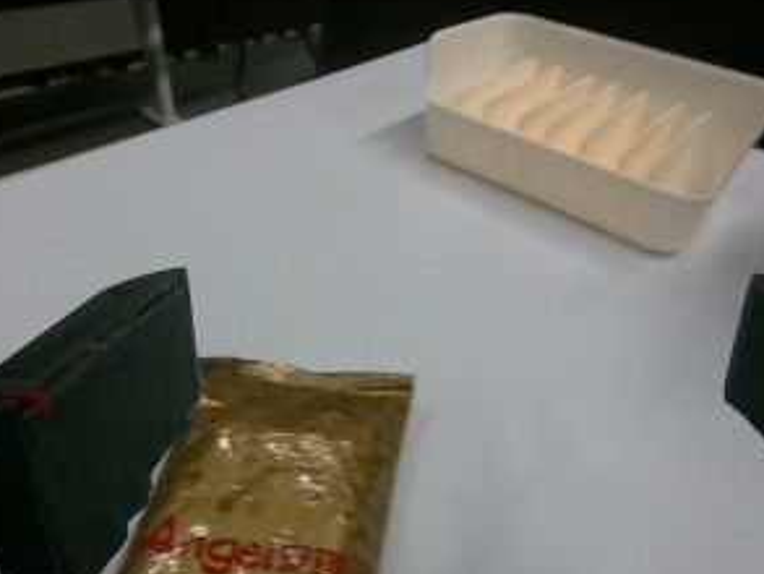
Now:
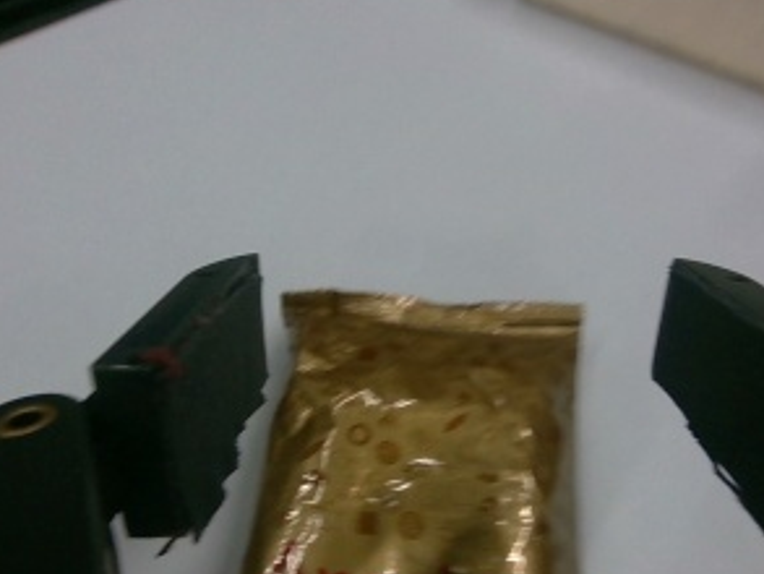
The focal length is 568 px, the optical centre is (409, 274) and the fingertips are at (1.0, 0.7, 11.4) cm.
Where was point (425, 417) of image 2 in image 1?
[281, 440]
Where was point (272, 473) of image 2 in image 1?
[166, 474]
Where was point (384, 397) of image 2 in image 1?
[254, 427]
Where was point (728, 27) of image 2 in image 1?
[570, 185]
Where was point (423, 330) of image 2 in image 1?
[296, 387]
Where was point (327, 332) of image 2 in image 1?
[223, 384]
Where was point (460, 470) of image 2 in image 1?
[299, 474]
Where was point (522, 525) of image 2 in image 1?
[335, 511]
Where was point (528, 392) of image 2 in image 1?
[359, 429]
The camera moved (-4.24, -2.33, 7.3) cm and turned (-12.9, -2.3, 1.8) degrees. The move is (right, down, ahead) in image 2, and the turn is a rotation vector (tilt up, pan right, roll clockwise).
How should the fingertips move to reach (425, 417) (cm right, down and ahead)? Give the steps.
Same point in image 1: (281, 440)
Lens distortion: small
Without the rotation = (281, 440) rotated by (12.9, 2.3, -1.8) degrees = (312, 310)
Disparity in x = 312 - 425 = -113 px
Pixels from centre = 312 - 409 = -97 px
Depth = (focal length * move right - pixels from centre * move ahead) / disparity = (568 * (-4.24) - (-97) * 7.3) / (-113) = (-2408.32 - (-708.1)) / (-113) = -1700.22 / (-113) = 15.0 cm
Right of the camera = (x - centre x) * depth / focal length = (425 - 409) * 15.0 / 568 = 0.4 cm
Down from the camera = (y - centre y) * depth / focal length = (417 - 274) * 15.0 / 568 = 3.8 cm
Offset = (right, down, depth) - fingertips = (0.4, 3.8, 15.0) - (1.0, 0.7, 11.4) = (-0.6, 3.1, 3.6) cm
Would the fingertips close on that exact spot? no
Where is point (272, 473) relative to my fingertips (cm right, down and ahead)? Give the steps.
Same point in image 1: (166, 474)
Lens distortion: small
Without the rotation = (166, 474) rotated by (12.9, 2.3, -1.8) degrees = (208, 343)
Disparity in y = 343 - 473 = -130 px
Pixels from centre = 343 - 274 = 69 px
Depth = (focal length * move down - pixels from centre * move ahead) / disparity = (568 * (-2.33) - 69 * 7.3) / (-130) = (-1323.44 - 503.7) / (-130) = -1827.14 / (-130) = 14.1 cm
Right of the camera = (x - centre x) * depth / focal length = (272 - 409) * 14.1 / 568 = -3.4 cm
Down from the camera = (y - centre y) * depth / focal length = (473 - 274) * 14.1 / 568 = 4.9 cm
Offset = (right, down, depth) - fingertips = (-3.4, 4.9, 14.1) - (1.0, 0.7, 11.4) = (-4.4, 4.2, 2.7) cm
Would the fingertips close on that exact spot? no
